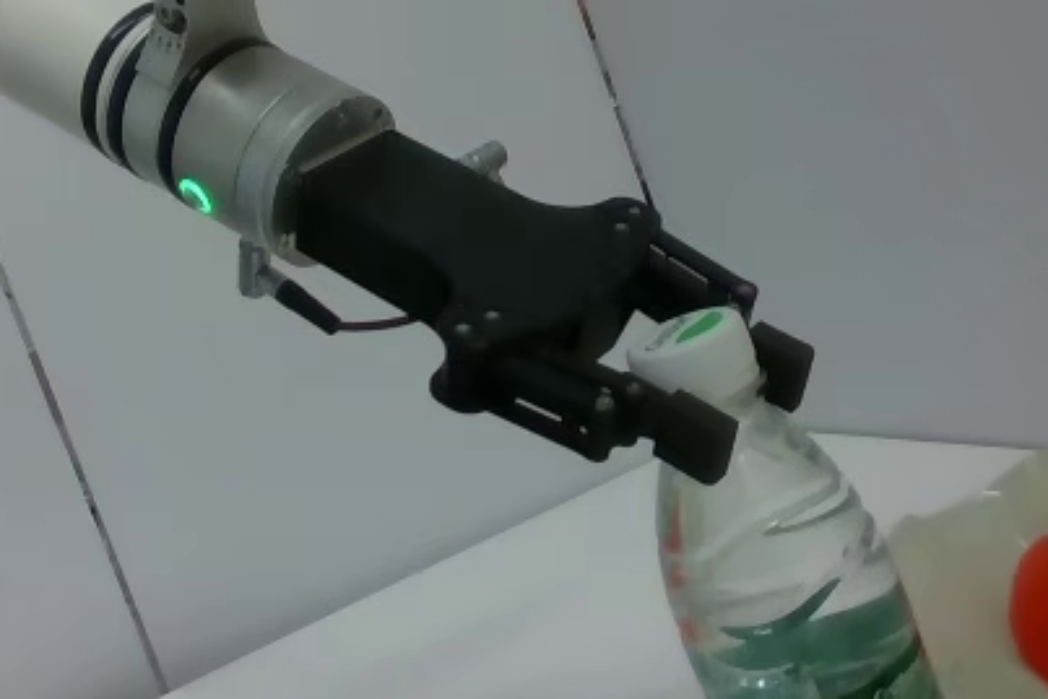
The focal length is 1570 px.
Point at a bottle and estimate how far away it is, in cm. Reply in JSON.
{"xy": [812, 648], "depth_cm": 41.2}
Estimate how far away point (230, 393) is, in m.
0.966
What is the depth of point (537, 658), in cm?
76.3
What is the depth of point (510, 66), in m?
1.034
